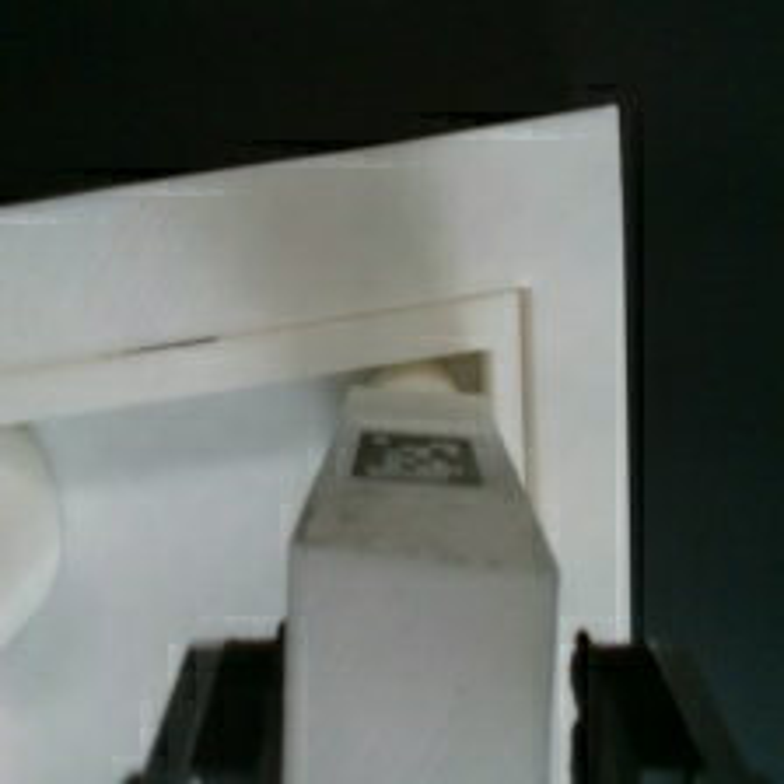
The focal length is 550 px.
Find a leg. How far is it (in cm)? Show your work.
Position in the image: (421, 561)
Edge pixels: (288, 575), (554, 575)
Span in the image = 554 - 288 = 266 px
Physical span ≈ 2.9 cm
Distance from the camera = focal length · physical span / span in the image = 550 · 2.9 / 266 = 6.0 cm
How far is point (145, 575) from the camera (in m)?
0.156
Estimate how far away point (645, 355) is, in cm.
15.1
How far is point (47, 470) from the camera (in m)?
0.151
